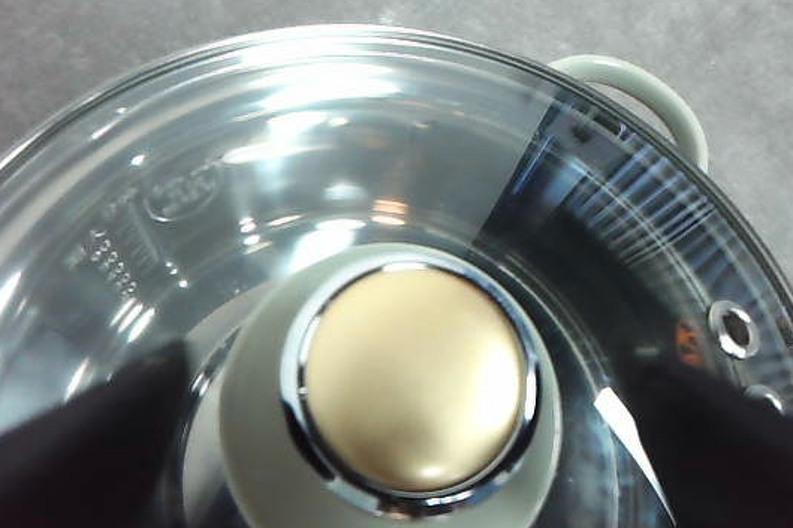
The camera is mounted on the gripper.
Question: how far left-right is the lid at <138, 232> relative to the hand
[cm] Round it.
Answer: left by 8 centimeters

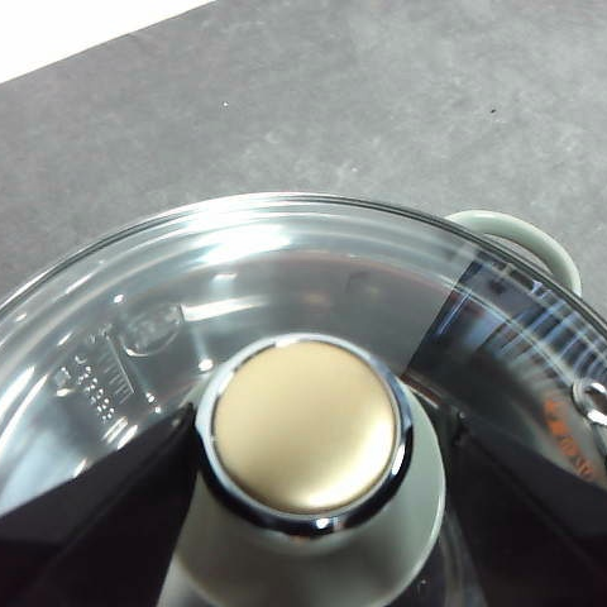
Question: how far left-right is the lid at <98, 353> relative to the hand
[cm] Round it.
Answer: left by 8 centimeters

